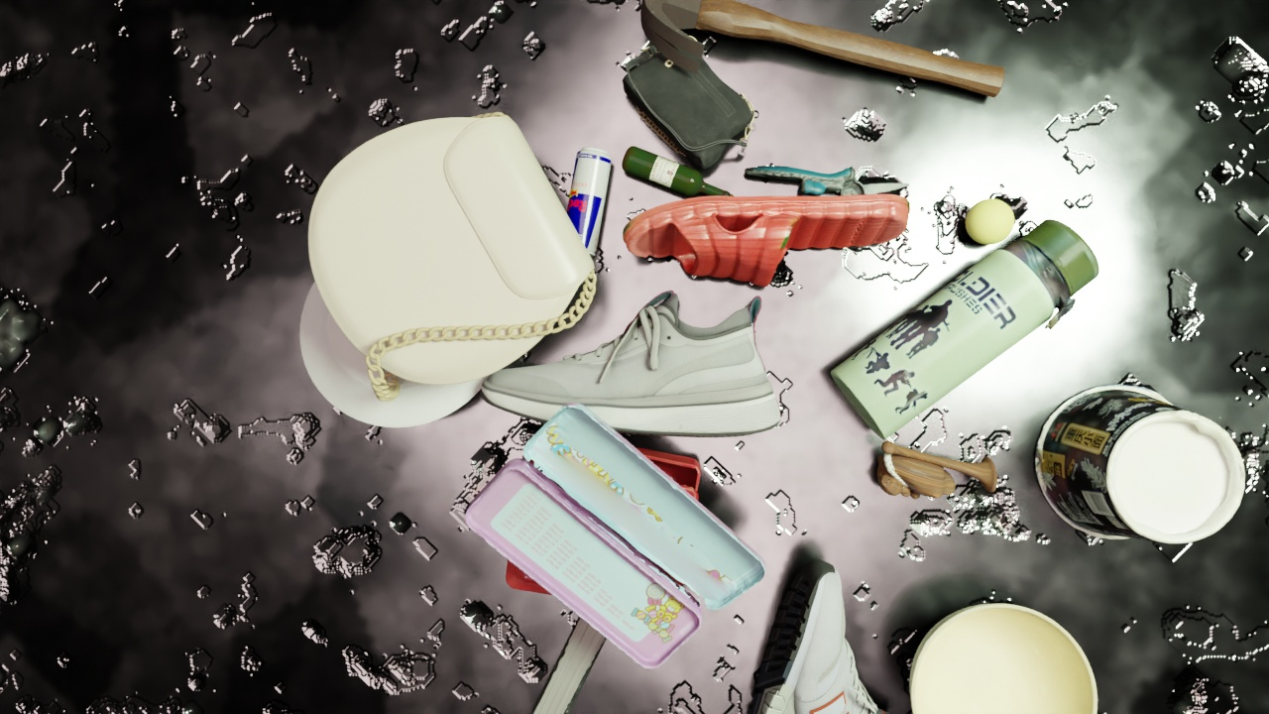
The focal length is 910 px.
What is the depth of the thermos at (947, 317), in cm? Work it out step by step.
Edge pixels: (851, 406), (1086, 244)
Physical span across the line of sight ~ 24.5 cm
Apparent span = sqrt((1086 - 851)**2 + (406 - 244)**2) = 285 px
Distance = focal length * physical span / apparent span = 910 * 24.5 / 285 = 78.2 cm
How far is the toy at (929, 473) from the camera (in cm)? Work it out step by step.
Edge pixels: (877, 466), (997, 485)
Physical span across the line of sight ~ 10.7 cm
Apparent span = sqrt((997 - 877)**2 + (485 - 466)**2) = 121 px
Distance = focal length * physical span / apparent span = 910 * 10.7 / 121 = 80.5 cm
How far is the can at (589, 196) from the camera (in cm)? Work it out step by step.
Edge pixels: (603, 150), (585, 247)
Physical span across the line of sight ~ 8.9 cm
Apparent span = sqrt((603 - 585)**2 + (247 - 150)**2) = 99 px
Distance = focal length * physical span / apparent span = 910 * 8.9 / 99 = 81.8 cm
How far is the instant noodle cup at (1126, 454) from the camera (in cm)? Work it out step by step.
Edge pixels: (1034, 466), (1245, 467)
Physical span across the line of sight ~ 17.5 cm
Apparent span = sqrt((1245 - 1034)**2 + (467 - 466)**2) = 211 px
Distance = focal length * physical span / apparent span = 910 * 17.5 / 211 = 75.5 cm
